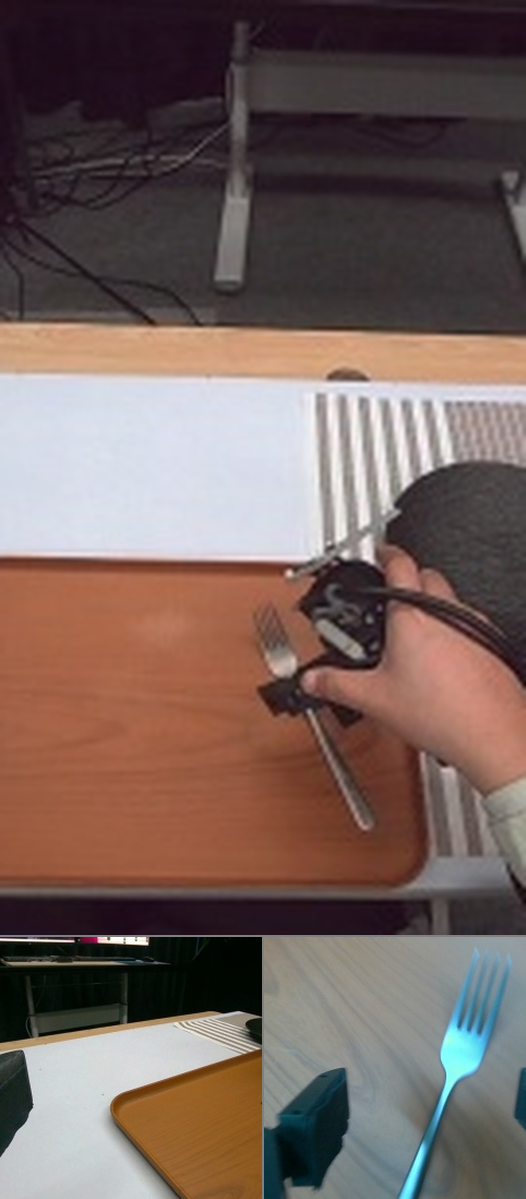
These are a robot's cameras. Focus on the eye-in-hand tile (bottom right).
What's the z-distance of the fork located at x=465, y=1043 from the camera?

0.13 meters.

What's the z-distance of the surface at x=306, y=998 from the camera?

0.17 meters.

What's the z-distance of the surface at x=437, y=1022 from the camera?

0.14 meters.

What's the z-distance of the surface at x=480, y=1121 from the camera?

0.13 meters.

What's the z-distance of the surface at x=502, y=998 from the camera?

0.13 meters.

